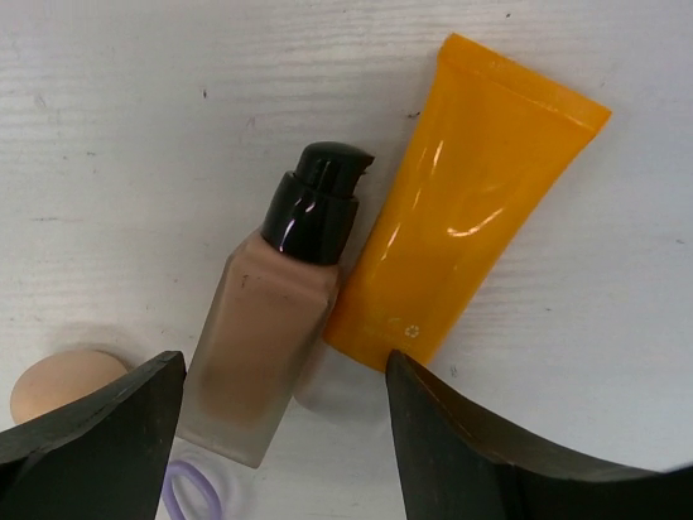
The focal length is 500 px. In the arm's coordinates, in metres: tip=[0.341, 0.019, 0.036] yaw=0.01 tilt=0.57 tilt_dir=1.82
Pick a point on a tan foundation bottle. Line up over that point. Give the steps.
Tan foundation bottle: pixel (268, 366)
Where the gripper would land: (284, 365)
Error right in the picture ≈ -0.003 m
Error up in the picture ≈ 0.003 m
Picture right, in the arm's axes = (cos(yaw), sin(yaw)) = (cos(0.01), sin(0.01)) = (1.000, 0.010)
Picture up, in the arm's axes = (-sin(yaw), cos(yaw)) = (-0.010, 1.000)
Move = error right · picture right + error up · picture up = -0.003 · (1.000, 0.010) + 0.003 · (-0.010, 1.000) = (-0.003, 0.003) m
Target = tip + move = (0.341, 0.019) + (-0.003, 0.003) = (0.338, 0.022) m
Length of the move = √((-0.003)² + 0.003²) = 0.004 m
Already lined up (within 0.02 m)? 0.004 < 0.02, so yes
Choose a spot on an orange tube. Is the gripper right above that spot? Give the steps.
Orange tube: pixel (470, 215)
Where the gripper would land: (284, 365)
Error right in the picture ≈ 0.050 m
Error up in the picture ≈ 0.045 m
Picture right, in the arm's axes = (cos(yaw), sin(yaw)) = (cos(0.01), sin(0.01)) = (1.000, 0.010)
Picture up, in the arm's axes = (-sin(yaw), cos(yaw)) = (-0.010, 1.000)
Move = error right · picture right + error up · picture up = 0.050 · (1.000, 0.010) + 0.045 · (-0.010, 1.000) = (0.050, 0.045) m
Target = tip + move = (0.341, 0.019) + (0.050, 0.045) = (0.391, 0.064) m
Length of the move = √(0.050² + 0.045²) = 0.067 m
Lined up (within 0.02 m)? 0.067 ≥ 0.02, so no
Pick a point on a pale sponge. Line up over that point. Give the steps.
Pale sponge: pixel (59, 385)
Where the gripper would land: (284, 365)
Error right in the picture ≈ -0.074 m
Error up in the picture ≈ -0.012 m
Picture right, in the arm's axes = (cos(yaw), sin(yaw)) = (cos(0.01), sin(0.01)) = (1.000, 0.010)
Picture up, in the arm's axes = (-sin(yaw), cos(yaw)) = (-0.010, 1.000)
Move = error right · picture right + error up · picture up = -0.074 · (1.000, 0.010) + (-0.012) · (-0.010, 1.000) = (-0.074, -0.013) m
Target = tip + move = (0.341, 0.019) + (-0.074, -0.013) = (0.267, 0.006) m
Length of the move = √((-0.074)² + (-0.013)²) = 0.075 m
Already lined up (within 0.02 m)? 0.075 ≥ 0.02, so no
